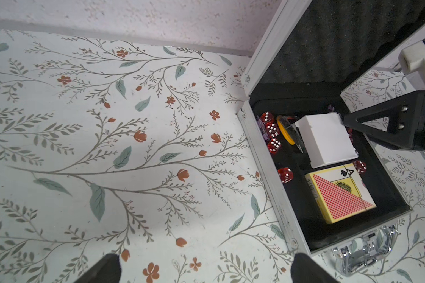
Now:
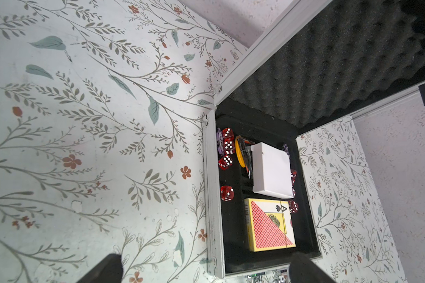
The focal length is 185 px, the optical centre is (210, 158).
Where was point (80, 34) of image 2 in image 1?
out of view
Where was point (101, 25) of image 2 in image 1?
[23, 120]
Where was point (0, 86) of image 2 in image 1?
out of view
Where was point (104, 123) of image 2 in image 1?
[29, 252]
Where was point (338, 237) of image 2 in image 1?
[424, 275]
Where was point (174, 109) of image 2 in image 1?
[126, 186]
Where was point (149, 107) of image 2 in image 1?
[91, 199]
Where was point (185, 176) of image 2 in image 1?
[151, 281]
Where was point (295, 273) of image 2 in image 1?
on the gripper
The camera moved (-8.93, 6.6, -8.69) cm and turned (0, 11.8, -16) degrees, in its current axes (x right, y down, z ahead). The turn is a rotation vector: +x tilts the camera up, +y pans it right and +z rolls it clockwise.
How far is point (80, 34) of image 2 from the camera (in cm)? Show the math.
Same point in image 1: out of view, so can't triangulate
Depth ≈ 23.7 cm
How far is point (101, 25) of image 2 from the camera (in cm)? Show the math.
Same point in image 1: (23, 120)
Lens distortion: small, but non-square pixels can throw off triangulation
Depth ≈ 25.7 cm
